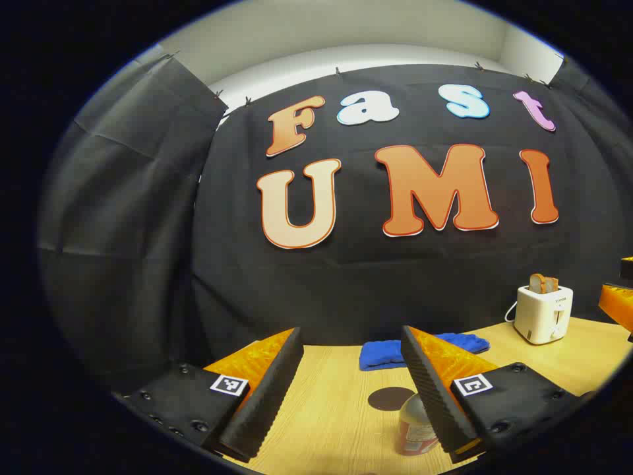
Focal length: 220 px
how far is it the dark round coaster at (390, 398) to point (414, 96)
In m, please.
Answer: ~0.922 metres.
How far is the blue cloth at (385, 355) from where the picture was taken? In m, please.
Answer: ~0.395 metres.
Tell me the distance from the viewpoint to the dark round coaster at (390, 398). In m, please.
Answer: ~0.246 metres.
How much further from the lens than point (295, 394) is point (337, 237)? In m, please.
Answer: ~0.230 metres.
Guess how far point (289, 188) is from the lens. In m, please.
Answer: ~0.612 metres.
Report the point-to-point distance between the blue cloth at (385, 355) and point (259, 286). In m, please.
Answer: ~0.414 metres.
Depth estimate for point (421, 247), please. In m, please.
Answer: ~0.476 metres.
Camera distance of point (259, 286)? In m, please.
Answer: ~0.609 metres.
